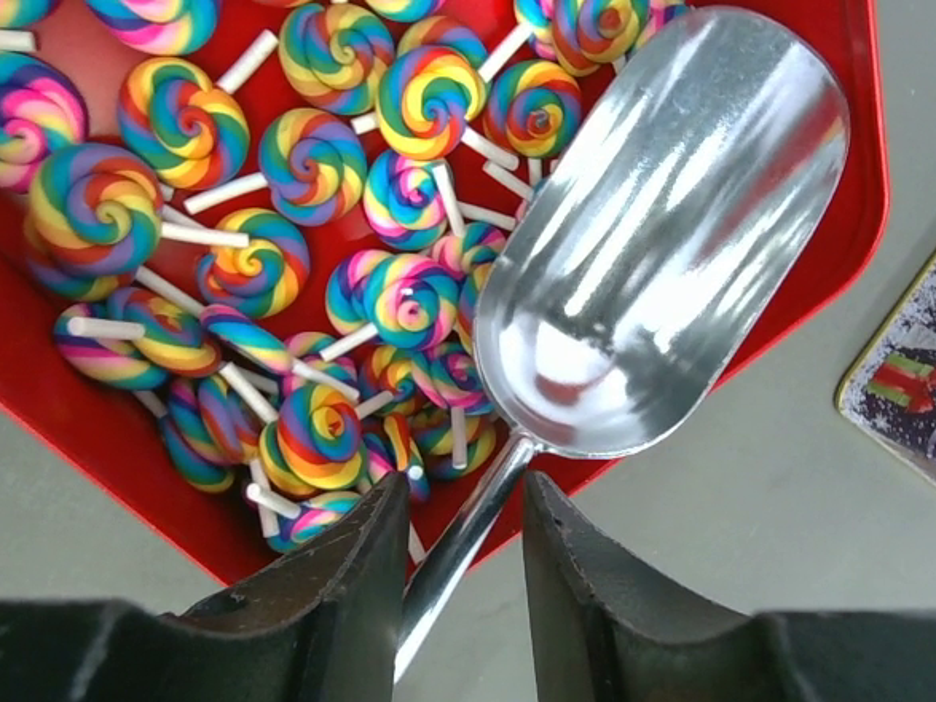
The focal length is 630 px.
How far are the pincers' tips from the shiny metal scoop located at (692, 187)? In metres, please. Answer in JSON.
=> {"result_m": 0.084}
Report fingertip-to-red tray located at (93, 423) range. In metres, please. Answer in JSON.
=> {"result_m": 0.079}
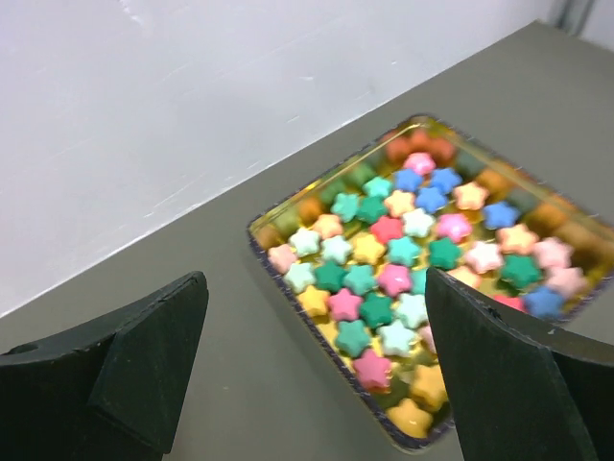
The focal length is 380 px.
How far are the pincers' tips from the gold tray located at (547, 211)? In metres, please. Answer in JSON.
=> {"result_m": 0.187}
